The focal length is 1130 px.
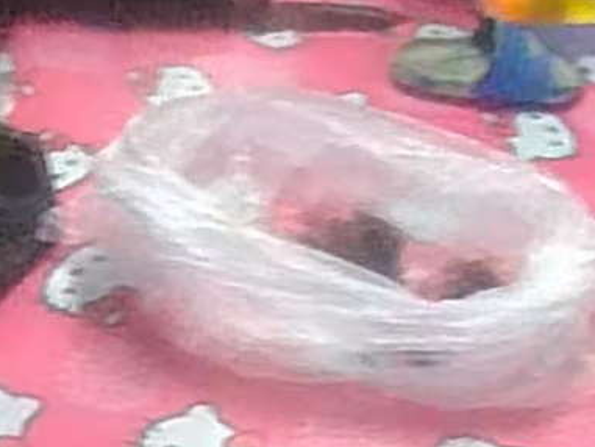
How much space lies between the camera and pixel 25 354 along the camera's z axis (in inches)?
29.93

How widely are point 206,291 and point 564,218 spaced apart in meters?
0.27

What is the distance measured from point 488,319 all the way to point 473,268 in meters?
0.11

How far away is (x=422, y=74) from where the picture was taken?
3.399 feet

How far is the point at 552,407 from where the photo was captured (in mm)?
753

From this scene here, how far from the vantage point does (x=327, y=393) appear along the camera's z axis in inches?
30.12

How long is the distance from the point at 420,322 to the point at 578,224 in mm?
152

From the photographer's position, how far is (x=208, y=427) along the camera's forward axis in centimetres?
72.7

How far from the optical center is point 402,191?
860 mm

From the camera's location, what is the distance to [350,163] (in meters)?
0.88

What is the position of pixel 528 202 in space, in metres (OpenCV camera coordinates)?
(0.169, -0.015, 0.827)

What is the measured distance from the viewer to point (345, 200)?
0.88 m

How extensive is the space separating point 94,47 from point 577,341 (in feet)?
1.79

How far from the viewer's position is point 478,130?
102.4 cm

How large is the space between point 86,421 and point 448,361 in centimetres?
23.9

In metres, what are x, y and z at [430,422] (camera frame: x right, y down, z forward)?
(0.089, 0.133, 0.754)

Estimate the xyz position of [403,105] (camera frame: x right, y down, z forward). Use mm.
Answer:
(100, -111, 1066)

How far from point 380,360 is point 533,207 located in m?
0.17
